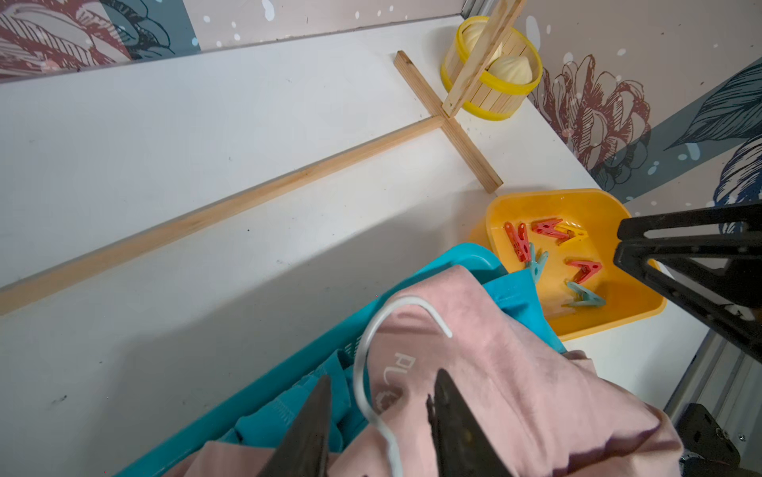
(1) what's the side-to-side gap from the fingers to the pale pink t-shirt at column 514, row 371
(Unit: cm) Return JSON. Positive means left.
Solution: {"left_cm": -9.1}
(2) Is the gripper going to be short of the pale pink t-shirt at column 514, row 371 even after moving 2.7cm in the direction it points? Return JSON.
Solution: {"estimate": true}
